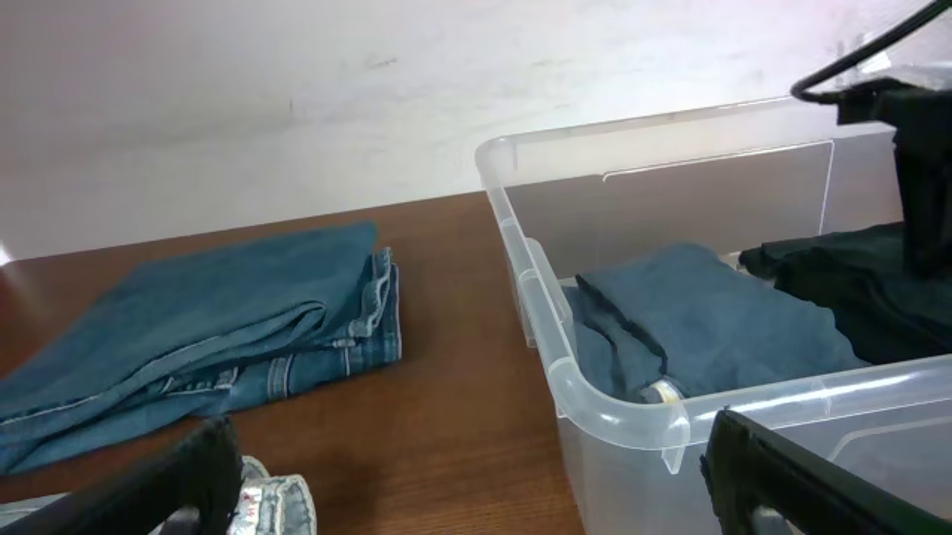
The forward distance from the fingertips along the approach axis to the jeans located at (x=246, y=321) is 21 cm.
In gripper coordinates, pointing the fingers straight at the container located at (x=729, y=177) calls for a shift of 21 cm to the right and 3 cm down.
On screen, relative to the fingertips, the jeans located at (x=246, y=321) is higher.
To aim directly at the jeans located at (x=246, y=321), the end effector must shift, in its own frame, down.
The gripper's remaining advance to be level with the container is 32 cm.
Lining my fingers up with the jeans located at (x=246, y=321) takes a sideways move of 16 cm to the left.
